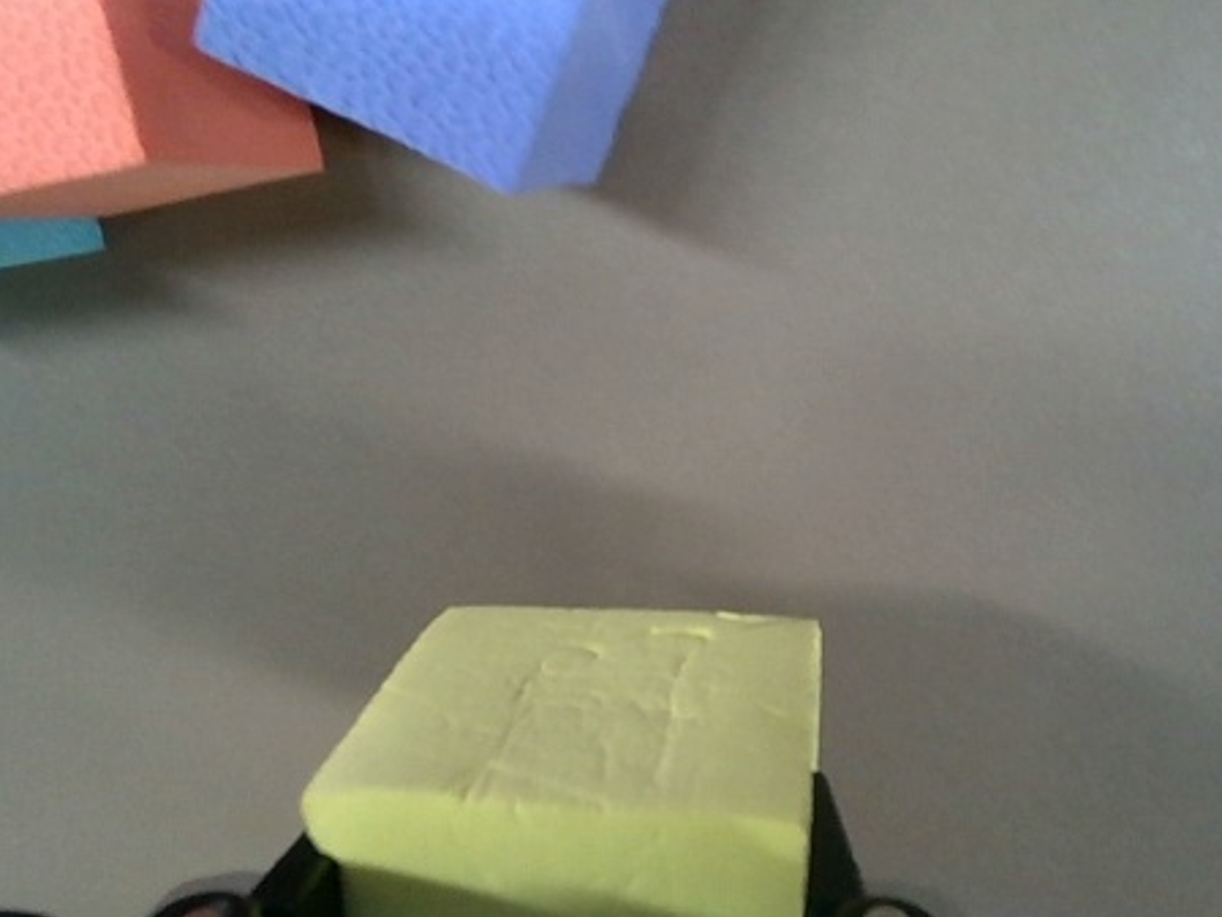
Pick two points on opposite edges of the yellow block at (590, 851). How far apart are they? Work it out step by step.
Actual size ≈ 5.8 cm
Edge pixels: (327, 851), (806, 851)
Size in the image = 806 − 327 = 479 px
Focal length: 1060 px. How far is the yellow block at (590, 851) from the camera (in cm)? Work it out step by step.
Distance from the camera = focal length × actual size ÷ size in the image = 1060 × 5.8 ÷ 479 = 12.8 cm
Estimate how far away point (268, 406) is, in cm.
25.0
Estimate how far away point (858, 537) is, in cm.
23.2
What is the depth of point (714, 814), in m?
0.118
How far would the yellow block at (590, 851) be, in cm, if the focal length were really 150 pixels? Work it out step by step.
Distance from the camera = focal length × actual size ÷ size in the image = 150 × 5.8 ÷ 479 = 1.8 cm
